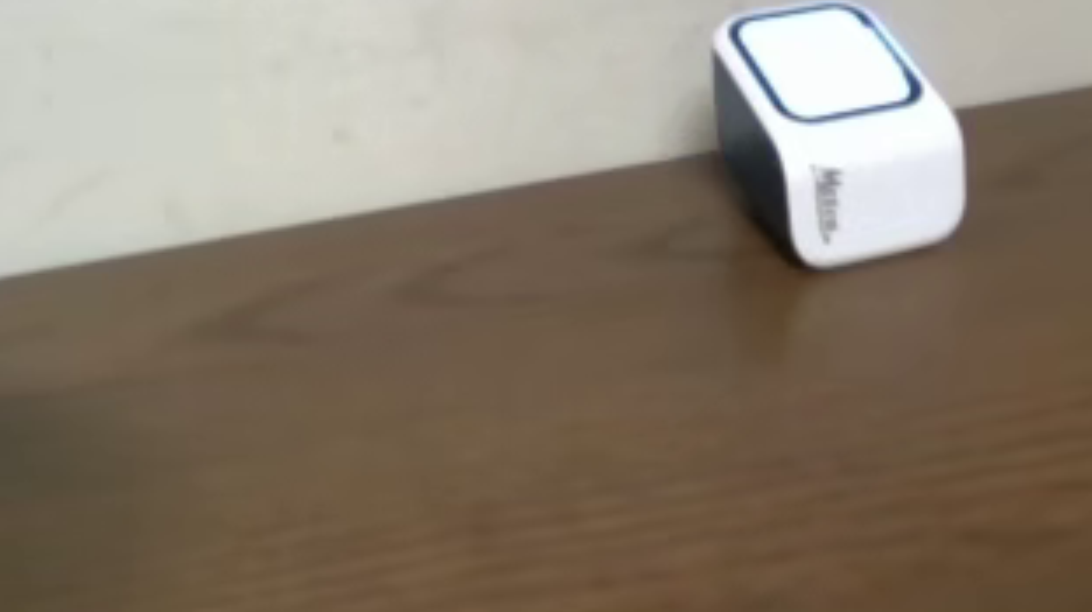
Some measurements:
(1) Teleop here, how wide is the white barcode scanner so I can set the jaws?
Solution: It's about 10.5cm across.
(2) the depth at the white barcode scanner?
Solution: Approximately 49.7cm.
